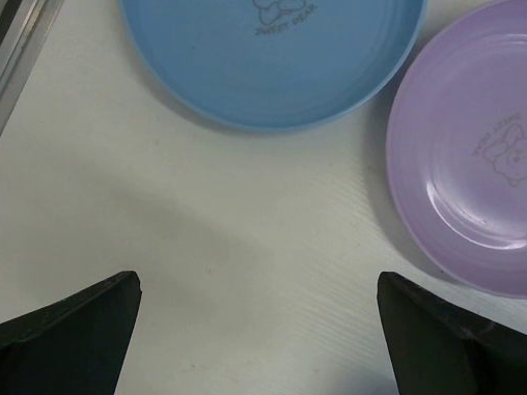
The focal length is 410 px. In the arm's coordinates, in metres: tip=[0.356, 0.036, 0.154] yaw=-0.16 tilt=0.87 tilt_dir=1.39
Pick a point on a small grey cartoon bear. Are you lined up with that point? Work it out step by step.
Small grey cartoon bear: at (512, 156)
Where the gripper would land if lowered straight down: (267, 255)
Error right in the image ≈ 0.175 m
Error up in the image ≈ 0.070 m
Image right, in the arm's axes = (cos(yaw), sin(yaw)) = (cos(-0.16), sin(-0.16)) = (0.987, -0.159)
Image up, in the arm's axes = (-sin(yaw), cos(yaw)) = (0.159, 0.987)
Move = error right * image right + error up * image up = 0.175 * (0.987, -0.159) + 0.070 * (0.159, 0.987) = (0.184, 0.041) m
New position = tip + move = (0.356, 0.036) + (0.184, 0.041) = (0.540, 0.077) m
Distance to move = sqrt(0.184^2 + 0.041^2) = 0.189 m
Lined up (within 0.02 m)? 0.189 >= 0.02, so no
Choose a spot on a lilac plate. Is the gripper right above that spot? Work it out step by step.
Lilac plate: at (499, 128)
Where the gripper would land if lowered straight down: (267, 255)
Error right in the image ≈ 0.164 m
Error up in the image ≈ 0.089 m
Image right, in the arm's axes = (cos(yaw), sin(yaw)) = (cos(-0.16), sin(-0.16)) = (0.987, -0.159)
Image up, in the arm's axes = (-sin(yaw), cos(yaw)) = (0.159, 0.987)
Move = error right * image right + error up * image up = 0.164 * (0.987, -0.159) + 0.089 * (0.159, 0.987) = (0.176, 0.062) m
New position = tip + move = (0.356, 0.036) + (0.176, 0.062) = (0.532, 0.098) m
Distance to move = sqrt(0.176^2 + 0.062^2) = 0.187 m
Lined up (within 0.02 m)? 0.187 >= 0.02, so no
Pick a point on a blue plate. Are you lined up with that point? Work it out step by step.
Blue plate: at (259, 55)
Where the gripper would land if lowered straight down: (267, 255)
Error right in the image ≈ -0.004 m
Error up in the image ≈ 0.139 m
Image right, in the arm's axes = (cos(yaw), sin(yaw)) = (cos(-0.16), sin(-0.16)) = (0.987, -0.159)
Image up, in the arm's axes = (-sin(yaw), cos(yaw)) = (0.159, 0.987)
Move = error right * image right + error up * image up = -0.004 * (0.987, -0.159) + 0.139 * (0.159, 0.987) = (0.018, 0.138) m
New position = tip + move = (0.356, 0.036) + (0.018, 0.138) = (0.374, 0.174) m
Distance to move = sqrt(0.018^2 + 0.138^2) = 0.139 m
Lined up (within 0.02 m)? 0.139 >= 0.02, so no
